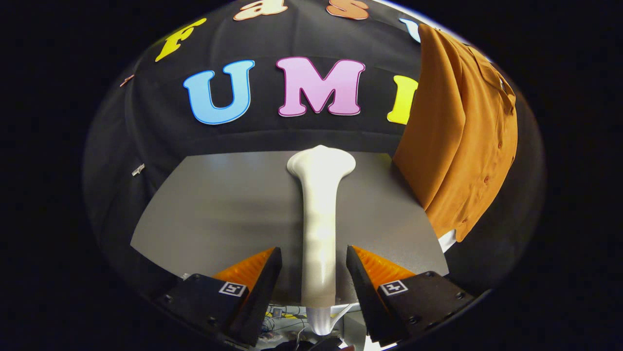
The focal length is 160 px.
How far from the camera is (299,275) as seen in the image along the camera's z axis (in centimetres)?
14.6

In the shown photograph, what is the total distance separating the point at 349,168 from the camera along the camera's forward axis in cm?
28.3

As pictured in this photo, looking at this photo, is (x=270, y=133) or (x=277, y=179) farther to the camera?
(x=270, y=133)

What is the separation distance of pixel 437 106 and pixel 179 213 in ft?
1.432

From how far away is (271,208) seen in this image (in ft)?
0.738

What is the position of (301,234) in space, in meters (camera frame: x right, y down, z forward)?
(-0.018, 0.077, 0.192)

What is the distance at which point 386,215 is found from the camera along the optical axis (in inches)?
8.71

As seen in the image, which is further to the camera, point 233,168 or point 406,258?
point 233,168

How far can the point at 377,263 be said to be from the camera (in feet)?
0.338

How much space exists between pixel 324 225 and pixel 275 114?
0.613 metres

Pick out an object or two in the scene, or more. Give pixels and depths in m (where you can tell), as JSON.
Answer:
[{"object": "orange button-up shirt", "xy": [458, 136]}, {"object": "white garment steamer", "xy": [319, 195], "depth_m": 0.199}, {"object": "grey table", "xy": [219, 205], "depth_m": 0.220}]

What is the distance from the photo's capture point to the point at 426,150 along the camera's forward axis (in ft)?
0.666

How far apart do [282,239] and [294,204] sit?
0.066m

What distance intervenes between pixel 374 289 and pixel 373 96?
2.589 feet

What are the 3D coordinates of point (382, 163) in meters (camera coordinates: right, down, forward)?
(0.156, -0.048, 0.342)

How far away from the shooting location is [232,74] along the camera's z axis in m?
0.420

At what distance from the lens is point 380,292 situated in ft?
0.204

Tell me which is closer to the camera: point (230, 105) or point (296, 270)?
point (296, 270)
